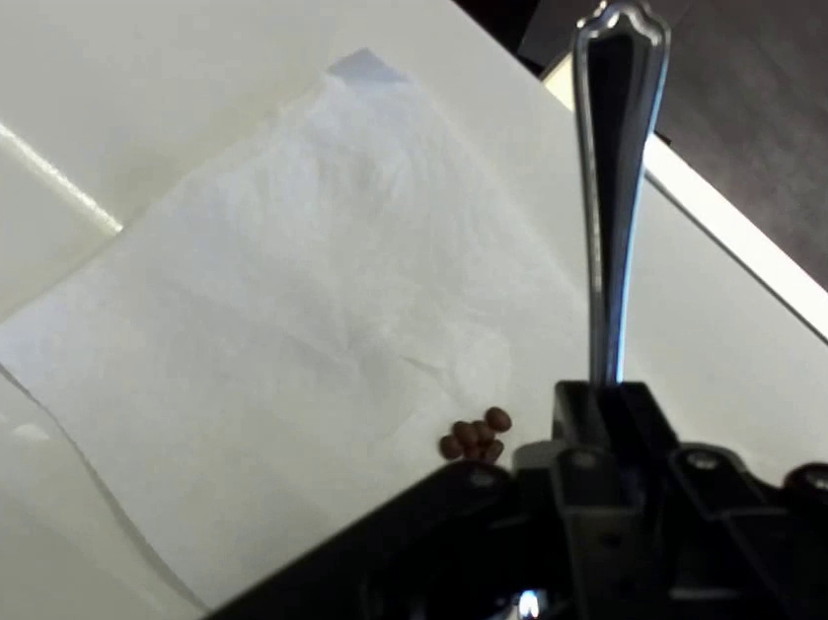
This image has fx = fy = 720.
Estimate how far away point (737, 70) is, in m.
1.213
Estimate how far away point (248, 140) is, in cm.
27.1
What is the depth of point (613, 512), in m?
0.104
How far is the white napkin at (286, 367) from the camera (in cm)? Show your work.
Real size ≈ 18.5 cm
Opposite edges: (116, 498), (508, 198)
Size in the image = √((508 − 116)² + (498 − 198)²) = 494 px
Distance = focal length × real size / size in the image = 720 × 18.5 / 494 = 27.0 cm
